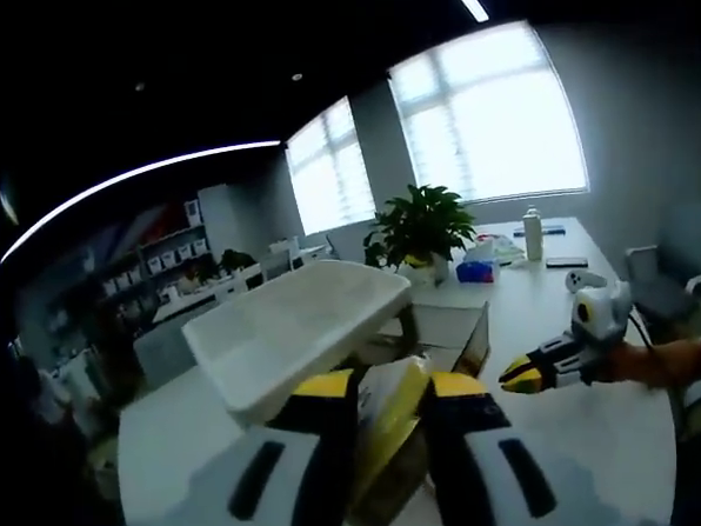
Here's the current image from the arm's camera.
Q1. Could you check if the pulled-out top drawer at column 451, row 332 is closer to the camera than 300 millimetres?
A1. yes

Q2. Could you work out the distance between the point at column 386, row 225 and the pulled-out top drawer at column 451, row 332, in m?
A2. 0.687 metres

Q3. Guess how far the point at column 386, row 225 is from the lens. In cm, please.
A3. 90.1 centimetres

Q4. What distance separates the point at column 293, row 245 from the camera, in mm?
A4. 3044 millimetres

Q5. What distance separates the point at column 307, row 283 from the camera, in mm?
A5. 313 millimetres

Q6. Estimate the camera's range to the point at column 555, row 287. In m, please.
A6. 0.526 metres

